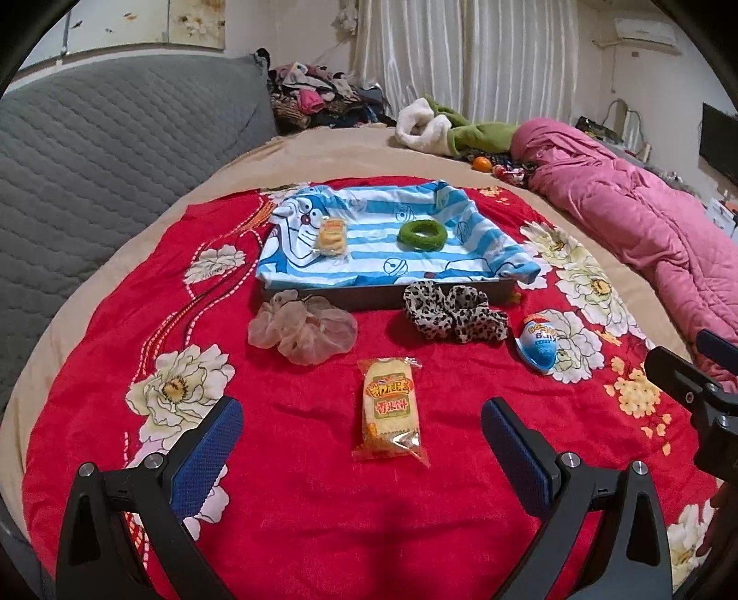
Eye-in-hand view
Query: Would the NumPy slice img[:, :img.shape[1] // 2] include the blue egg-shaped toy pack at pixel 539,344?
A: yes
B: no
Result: B
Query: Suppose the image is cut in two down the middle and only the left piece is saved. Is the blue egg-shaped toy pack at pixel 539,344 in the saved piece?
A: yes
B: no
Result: B
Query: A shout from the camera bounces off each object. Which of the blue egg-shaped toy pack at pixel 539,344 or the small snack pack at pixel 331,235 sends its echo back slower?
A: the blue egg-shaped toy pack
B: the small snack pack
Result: B
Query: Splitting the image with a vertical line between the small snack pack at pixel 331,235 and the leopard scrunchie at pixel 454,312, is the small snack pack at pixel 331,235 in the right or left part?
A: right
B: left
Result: B
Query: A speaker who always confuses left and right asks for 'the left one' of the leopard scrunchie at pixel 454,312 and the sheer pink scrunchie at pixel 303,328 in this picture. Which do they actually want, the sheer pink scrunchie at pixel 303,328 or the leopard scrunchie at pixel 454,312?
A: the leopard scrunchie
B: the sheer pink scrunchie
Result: A
